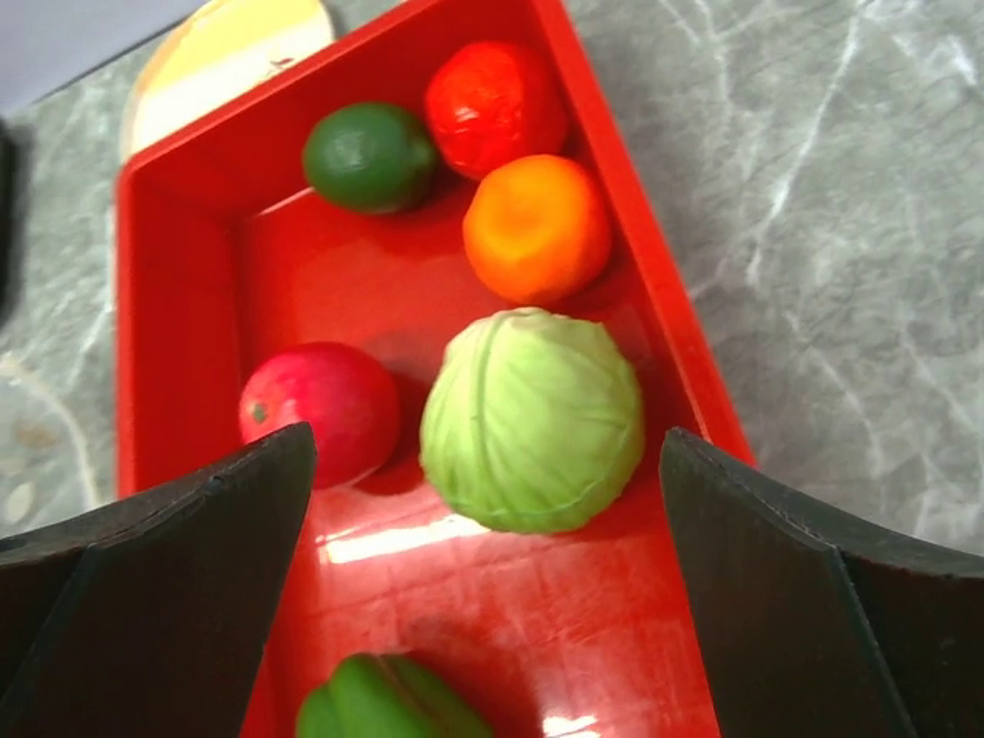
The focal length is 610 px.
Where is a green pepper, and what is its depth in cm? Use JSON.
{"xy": [385, 695], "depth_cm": 25.2}
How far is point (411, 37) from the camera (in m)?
0.331
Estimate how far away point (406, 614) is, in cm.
31.1
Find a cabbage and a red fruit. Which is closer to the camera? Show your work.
Cabbage: pixel (531, 429), depth ~ 23.1 cm
Red fruit: pixel (329, 385), depth ~ 29.0 cm
Compare the depths: 23.1 < 29.0
Closer: cabbage
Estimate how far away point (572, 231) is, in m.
0.280
